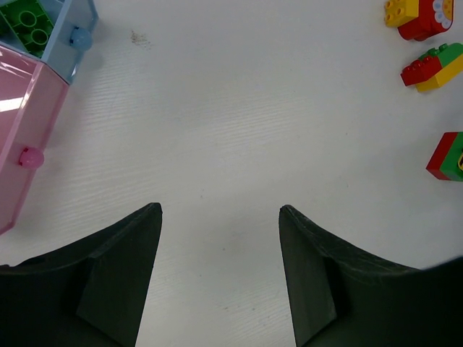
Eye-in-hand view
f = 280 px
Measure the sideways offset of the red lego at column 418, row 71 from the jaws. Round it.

I'd say 0.25m to the right.

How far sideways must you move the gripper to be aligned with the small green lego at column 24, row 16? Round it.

0.17m to the left.

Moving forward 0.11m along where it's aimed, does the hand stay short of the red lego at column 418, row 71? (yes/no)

Yes

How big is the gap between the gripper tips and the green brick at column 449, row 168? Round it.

Estimated at 0.39m.

